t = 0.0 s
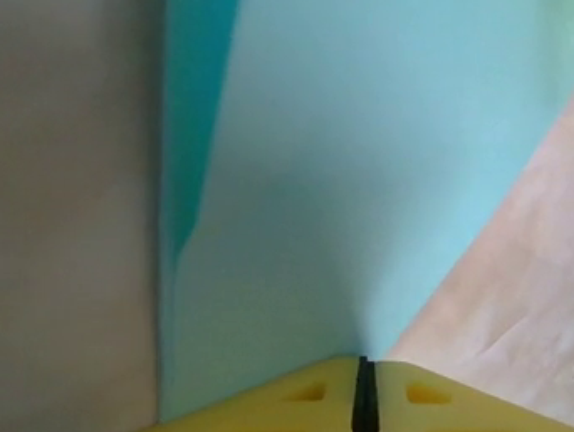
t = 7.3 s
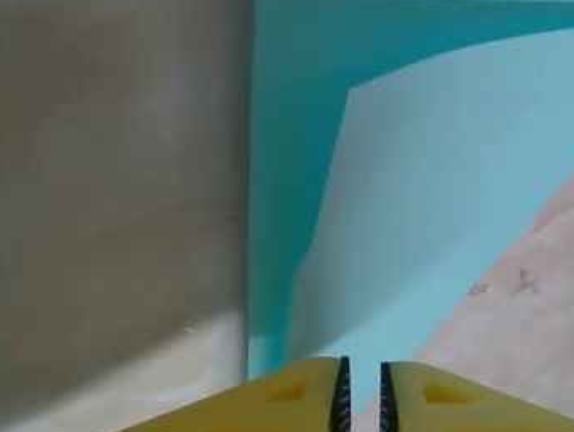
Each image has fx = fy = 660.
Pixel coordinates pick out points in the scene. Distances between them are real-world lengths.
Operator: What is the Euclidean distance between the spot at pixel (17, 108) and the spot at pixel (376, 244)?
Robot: 63 millimetres
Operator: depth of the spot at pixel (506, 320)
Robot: 149 millimetres
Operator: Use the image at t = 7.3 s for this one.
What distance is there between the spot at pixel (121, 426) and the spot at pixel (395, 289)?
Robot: 52 millimetres
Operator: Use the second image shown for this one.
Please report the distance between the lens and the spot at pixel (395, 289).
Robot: 126 millimetres
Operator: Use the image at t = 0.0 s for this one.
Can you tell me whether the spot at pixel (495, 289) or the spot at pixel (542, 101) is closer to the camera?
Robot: the spot at pixel (542, 101)
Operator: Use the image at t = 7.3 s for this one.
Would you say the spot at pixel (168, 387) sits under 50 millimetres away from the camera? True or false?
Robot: false
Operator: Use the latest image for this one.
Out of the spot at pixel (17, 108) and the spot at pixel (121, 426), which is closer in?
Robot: the spot at pixel (17, 108)
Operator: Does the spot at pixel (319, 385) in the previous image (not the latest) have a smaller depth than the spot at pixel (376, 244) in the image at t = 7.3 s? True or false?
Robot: true
